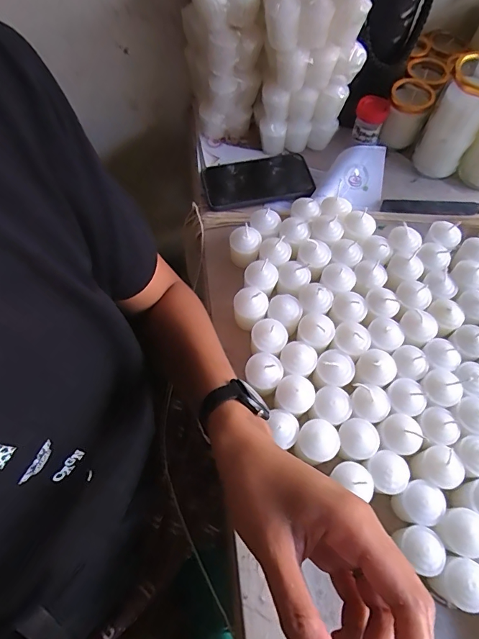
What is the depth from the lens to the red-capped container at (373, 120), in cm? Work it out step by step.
Edge pixels: (376, 95), (362, 144)
Physical span across the line of sight ≈ 7.4 cm
Span in the image = √((376 - 362)² + (144 - 95)²) = 51 px
Focal length ≈ 400 px
Depth = focal length × physical span / span in the image = 400 × 7.4 / 51 = 58.0 cm
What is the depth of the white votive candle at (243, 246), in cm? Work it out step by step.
Edge pixels: (245, 223), (245, 267)
Physical span across the line of sight ≈ 5.5 cm
Span in the image = 267 - 223 = 44 px
Depth = focal length × physical span / span in the image = 400 × 5.5 / 44 = 50.0 cm
